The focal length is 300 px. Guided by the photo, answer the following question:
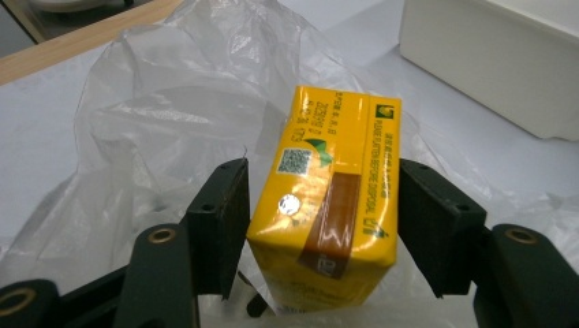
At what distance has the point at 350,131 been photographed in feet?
0.28

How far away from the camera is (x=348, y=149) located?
0.269 feet

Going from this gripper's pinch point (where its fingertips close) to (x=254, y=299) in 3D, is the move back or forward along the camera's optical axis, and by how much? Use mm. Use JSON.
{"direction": "forward", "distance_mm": 50}

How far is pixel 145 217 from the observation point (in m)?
0.19

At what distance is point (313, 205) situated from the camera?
74 mm

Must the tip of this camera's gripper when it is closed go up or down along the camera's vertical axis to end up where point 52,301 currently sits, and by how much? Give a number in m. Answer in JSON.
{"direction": "down", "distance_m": 0.017}

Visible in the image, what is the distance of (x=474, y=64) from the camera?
0.23 m

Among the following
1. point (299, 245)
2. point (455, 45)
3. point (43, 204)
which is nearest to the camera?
point (299, 245)

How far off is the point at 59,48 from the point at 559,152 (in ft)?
1.68

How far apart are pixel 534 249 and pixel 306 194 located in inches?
1.91

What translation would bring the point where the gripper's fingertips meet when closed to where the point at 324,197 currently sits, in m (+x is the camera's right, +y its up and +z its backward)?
(-0.001, -0.001, 0.039)

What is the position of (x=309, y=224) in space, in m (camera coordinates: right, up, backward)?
(0.005, -0.015, -0.071)

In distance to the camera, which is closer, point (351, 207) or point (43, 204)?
point (351, 207)

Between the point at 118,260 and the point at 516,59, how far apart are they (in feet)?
0.96

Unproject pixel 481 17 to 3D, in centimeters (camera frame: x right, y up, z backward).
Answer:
(13.4, 10.3, -20.5)

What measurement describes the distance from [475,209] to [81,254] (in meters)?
0.21

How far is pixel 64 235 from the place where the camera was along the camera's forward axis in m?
0.19

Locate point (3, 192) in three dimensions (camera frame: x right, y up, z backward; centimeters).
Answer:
(-21.6, -2.1, -22.2)

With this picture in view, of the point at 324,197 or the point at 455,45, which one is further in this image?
the point at 455,45

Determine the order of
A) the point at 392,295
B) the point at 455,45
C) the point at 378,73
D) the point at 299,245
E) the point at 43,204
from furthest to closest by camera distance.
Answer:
1. the point at 378,73
2. the point at 455,45
3. the point at 43,204
4. the point at 392,295
5. the point at 299,245

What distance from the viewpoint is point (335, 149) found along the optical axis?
82mm

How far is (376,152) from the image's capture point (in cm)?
8.2

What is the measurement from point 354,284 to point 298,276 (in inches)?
0.61

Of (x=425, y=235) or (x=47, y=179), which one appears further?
(x=47, y=179)

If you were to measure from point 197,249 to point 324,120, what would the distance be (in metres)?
0.05

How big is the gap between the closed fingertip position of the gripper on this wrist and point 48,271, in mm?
171

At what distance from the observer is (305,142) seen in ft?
0.27
